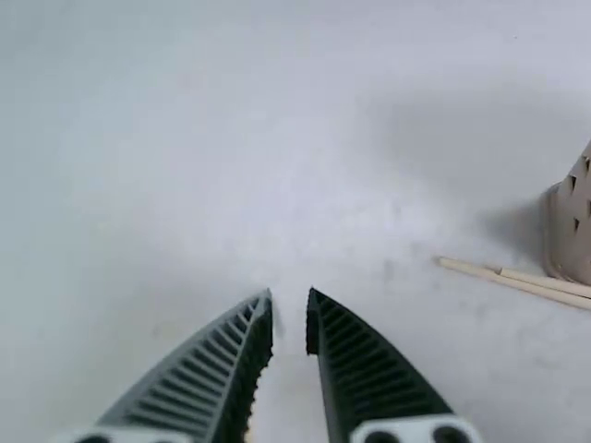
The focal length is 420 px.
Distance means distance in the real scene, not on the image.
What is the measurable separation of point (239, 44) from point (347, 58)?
95mm

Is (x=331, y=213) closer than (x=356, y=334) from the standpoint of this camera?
No

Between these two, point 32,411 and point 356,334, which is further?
point 32,411

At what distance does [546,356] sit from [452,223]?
83 millimetres

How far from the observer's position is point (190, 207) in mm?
277

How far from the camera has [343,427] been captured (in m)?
0.079

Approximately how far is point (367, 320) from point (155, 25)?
1.081 feet

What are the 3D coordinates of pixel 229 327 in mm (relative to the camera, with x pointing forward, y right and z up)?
(113, -18, -28)

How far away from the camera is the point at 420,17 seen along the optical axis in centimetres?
34.5

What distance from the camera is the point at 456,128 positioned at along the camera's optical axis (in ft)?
0.924

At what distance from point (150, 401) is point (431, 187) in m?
0.218

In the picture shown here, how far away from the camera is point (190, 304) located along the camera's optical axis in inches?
9.55

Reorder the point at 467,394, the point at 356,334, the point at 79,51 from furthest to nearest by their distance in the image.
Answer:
the point at 79,51 → the point at 467,394 → the point at 356,334

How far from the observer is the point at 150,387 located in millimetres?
89

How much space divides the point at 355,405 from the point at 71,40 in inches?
16.92

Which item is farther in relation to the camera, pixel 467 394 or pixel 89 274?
pixel 89 274

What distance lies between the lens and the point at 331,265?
244 mm

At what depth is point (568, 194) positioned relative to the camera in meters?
0.224

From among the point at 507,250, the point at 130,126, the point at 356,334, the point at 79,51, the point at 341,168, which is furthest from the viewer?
the point at 79,51

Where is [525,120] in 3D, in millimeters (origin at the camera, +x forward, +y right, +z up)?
(278, 153, 68)

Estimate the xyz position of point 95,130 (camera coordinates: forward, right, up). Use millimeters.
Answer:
(325, -155, 71)

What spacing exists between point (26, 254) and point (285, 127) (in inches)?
7.63

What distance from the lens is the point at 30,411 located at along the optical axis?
224 mm
